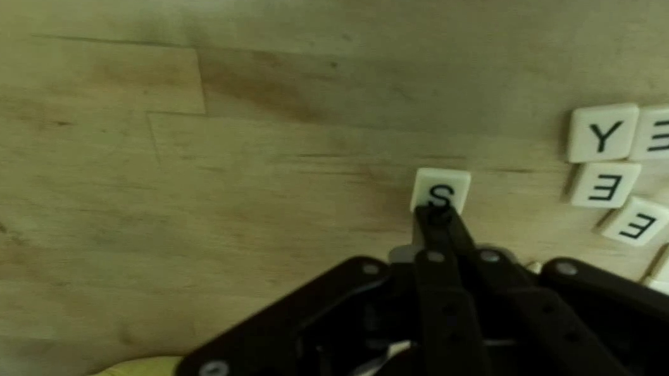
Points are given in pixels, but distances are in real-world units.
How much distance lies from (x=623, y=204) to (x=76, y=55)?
18.9cm

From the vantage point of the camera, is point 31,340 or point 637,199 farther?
point 31,340

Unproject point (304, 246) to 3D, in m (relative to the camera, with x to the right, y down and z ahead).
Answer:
(-0.012, 0.024, 0.190)

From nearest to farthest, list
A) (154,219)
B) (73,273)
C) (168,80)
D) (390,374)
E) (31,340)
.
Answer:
1. (390,374)
2. (168,80)
3. (154,219)
4. (73,273)
5. (31,340)

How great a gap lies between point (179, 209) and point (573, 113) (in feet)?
0.472

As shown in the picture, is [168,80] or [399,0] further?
[168,80]

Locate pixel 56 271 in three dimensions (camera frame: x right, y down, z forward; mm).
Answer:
(-124, 37, 211)

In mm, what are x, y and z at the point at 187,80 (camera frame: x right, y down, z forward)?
(-46, -34, 148)

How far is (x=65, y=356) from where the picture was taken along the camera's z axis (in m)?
0.255

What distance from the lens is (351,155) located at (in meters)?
0.161

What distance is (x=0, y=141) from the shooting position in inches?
6.60

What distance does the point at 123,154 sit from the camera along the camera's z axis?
0.549 ft

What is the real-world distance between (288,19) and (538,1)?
0.069 meters

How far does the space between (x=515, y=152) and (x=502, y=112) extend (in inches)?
0.66

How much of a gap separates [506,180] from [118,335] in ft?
0.665

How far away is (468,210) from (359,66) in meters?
0.070

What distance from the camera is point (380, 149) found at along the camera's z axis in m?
0.158

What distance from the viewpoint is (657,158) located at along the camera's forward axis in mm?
148

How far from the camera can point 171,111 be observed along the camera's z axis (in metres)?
0.155

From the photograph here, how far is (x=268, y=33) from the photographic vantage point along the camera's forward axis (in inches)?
5.38

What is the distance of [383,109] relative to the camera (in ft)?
0.489

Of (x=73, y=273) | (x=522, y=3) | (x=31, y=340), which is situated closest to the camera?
(x=522, y=3)

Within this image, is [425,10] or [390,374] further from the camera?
[425,10]
